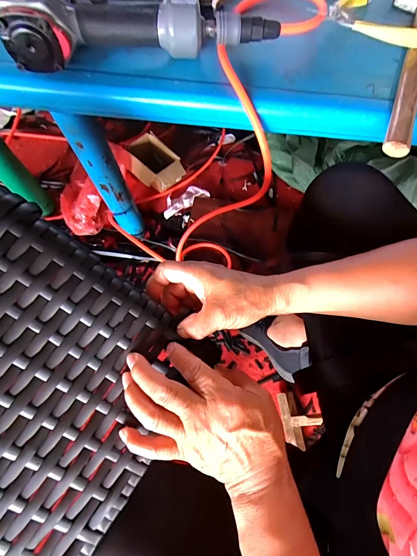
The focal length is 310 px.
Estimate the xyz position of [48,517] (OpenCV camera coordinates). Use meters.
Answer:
(-0.123, 0.186, 0.244)

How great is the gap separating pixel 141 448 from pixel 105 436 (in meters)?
0.035

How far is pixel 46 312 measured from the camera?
250mm

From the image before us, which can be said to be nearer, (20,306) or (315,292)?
(20,306)

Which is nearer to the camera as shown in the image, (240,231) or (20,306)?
(20,306)

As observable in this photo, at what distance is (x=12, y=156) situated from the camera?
2.287 feet

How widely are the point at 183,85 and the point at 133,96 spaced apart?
0.058 metres

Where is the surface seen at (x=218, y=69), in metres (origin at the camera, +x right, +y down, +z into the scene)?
(0.013, -0.242, 0.357)

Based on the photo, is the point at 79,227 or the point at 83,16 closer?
the point at 83,16

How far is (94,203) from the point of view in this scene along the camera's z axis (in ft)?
2.627

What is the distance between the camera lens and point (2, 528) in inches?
9.23

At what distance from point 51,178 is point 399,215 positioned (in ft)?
3.007

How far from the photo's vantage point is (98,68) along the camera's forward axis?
1.166ft

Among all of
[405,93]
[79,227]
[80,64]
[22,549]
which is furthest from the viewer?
[79,227]

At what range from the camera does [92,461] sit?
258 millimetres

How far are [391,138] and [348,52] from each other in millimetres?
147

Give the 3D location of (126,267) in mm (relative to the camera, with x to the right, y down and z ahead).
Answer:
(-207, -27, 800)

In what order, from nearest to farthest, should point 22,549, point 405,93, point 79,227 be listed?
point 22,549
point 405,93
point 79,227

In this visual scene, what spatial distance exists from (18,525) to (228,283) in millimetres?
241

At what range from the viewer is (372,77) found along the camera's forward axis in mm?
352

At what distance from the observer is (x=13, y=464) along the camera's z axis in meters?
0.238

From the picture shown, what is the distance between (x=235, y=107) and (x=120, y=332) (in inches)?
10.71

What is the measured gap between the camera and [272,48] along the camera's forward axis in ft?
1.188
